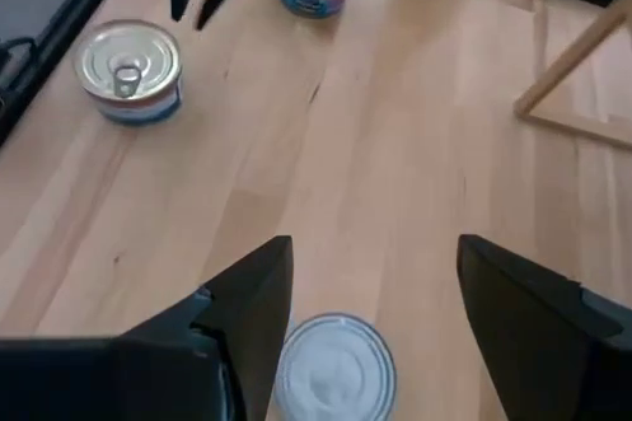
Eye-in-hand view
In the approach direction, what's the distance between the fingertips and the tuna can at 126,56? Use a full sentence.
The remaining forward travel before the fingers are even with the tuna can at 126,56 is 10.5 in.
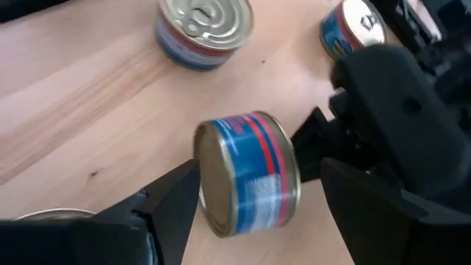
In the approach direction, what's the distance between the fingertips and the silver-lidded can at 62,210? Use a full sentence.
The remaining forward travel before the fingers are even with the silver-lidded can at 62,210 is 1.3 in.
